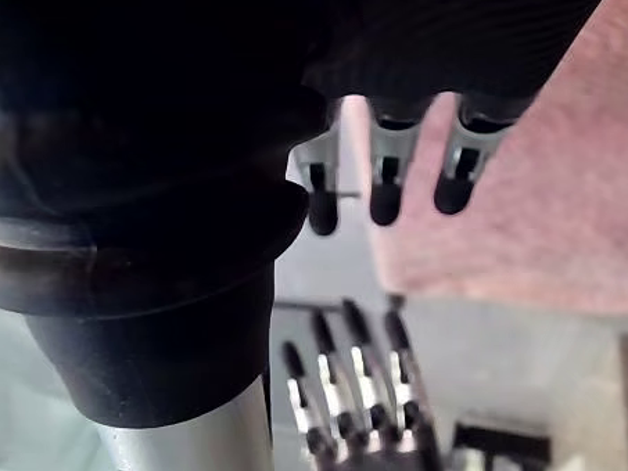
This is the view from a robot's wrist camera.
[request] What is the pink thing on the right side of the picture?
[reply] It looks like a pink cloth, probably a towel.
[request] depth from camera for the towel @ 598,154
Answer in centimeters. Number only.
[reply] 20.1
[request] What distance separates the spot at 488,79 from the camera (centimeters)? Number only.
[reply] 8.1
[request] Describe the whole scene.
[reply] A large black object with a silver-grey cylinder below it fills much of the left side, very close to the camera. Black-tipped robotic fingers reach down from the top, and another robotic hand is seen blurred near the bottom. Behind them are a pale surface and a soft pink area.
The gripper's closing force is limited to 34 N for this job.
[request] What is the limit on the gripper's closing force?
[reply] 34 N
[request] Tell me how far into the scene the spot at 488,141 sits, measured from the camera. Answer in centimeters. Number only.
[reply] 13.5
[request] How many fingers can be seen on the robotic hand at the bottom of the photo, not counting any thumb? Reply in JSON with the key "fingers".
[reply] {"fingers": 4}
